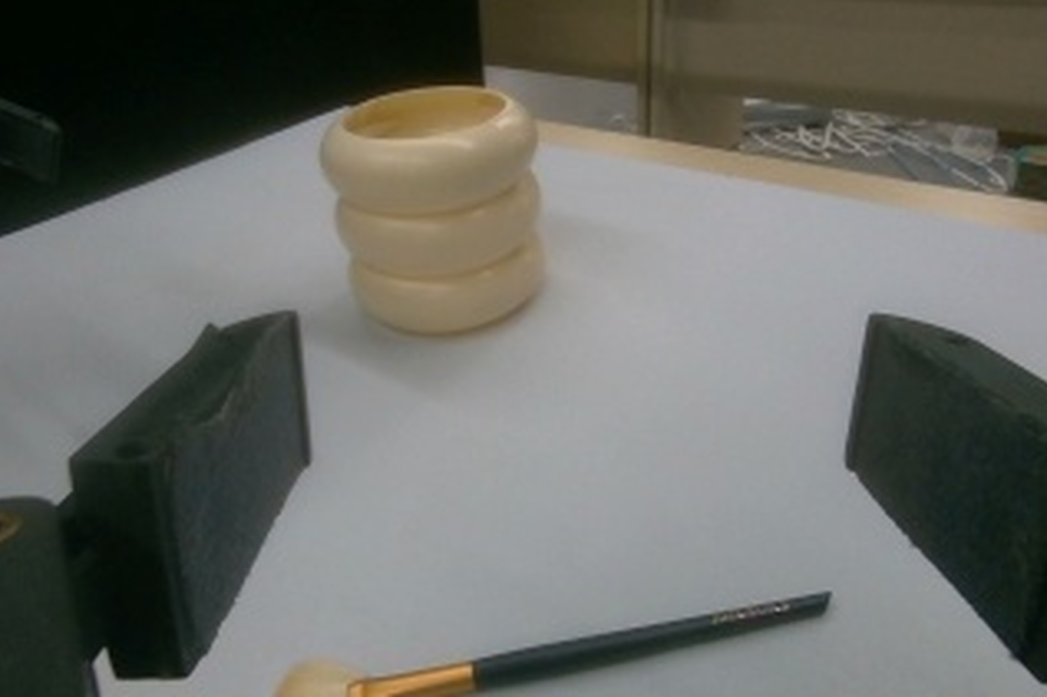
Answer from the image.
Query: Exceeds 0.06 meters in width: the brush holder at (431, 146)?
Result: yes
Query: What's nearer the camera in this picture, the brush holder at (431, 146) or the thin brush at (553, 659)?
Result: The thin brush, I think.
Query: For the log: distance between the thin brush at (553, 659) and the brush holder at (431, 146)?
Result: That's roughly 7.9 inches.
